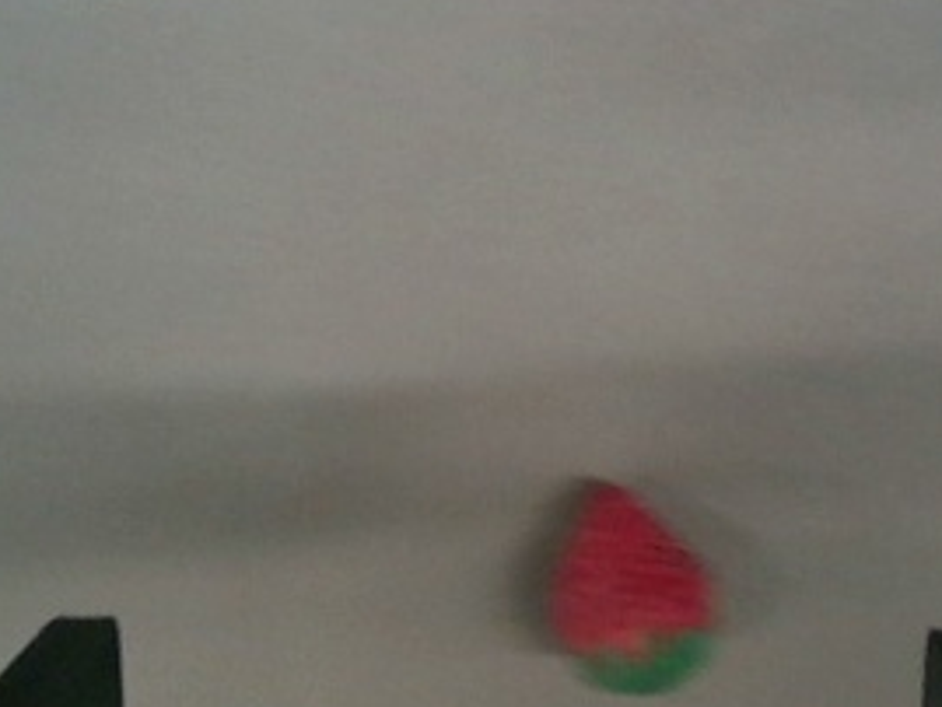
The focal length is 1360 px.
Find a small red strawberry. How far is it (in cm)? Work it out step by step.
Position in the image: (635, 596)
Edges: (568, 539), (694, 666)
Apparent span = sqrt((694 - 568)**2 + (666 - 539)**2) = 179 px
Actual span ~ 3.3 cm
Distance from the camera = focal length * actual span / apparent span = 1360 * 3.3 / 179 = 25.1 cm
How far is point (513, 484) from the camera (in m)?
0.269
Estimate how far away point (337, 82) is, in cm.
24.7
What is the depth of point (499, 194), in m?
0.255
